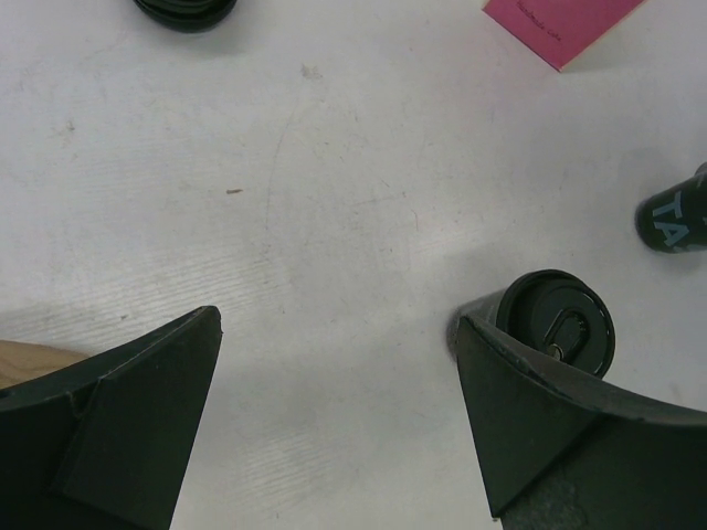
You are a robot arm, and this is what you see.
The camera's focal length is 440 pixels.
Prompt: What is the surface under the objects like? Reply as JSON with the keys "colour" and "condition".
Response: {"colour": "white", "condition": "scuffed"}

Prompt: lateral offset of the spot at (676, 215) from the gripper fingers? Give it in millimeters.
Response: Roughly 315 millimetres to the right for the spot at (676, 215).

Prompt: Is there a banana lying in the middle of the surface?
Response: No, there is no banana there.

Prompt: how far forward must the claw go to be level with the spot at (676, 215)
Give it in millimeters.
Response: 225 millimetres more.

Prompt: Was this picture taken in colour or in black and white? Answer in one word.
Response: Colour

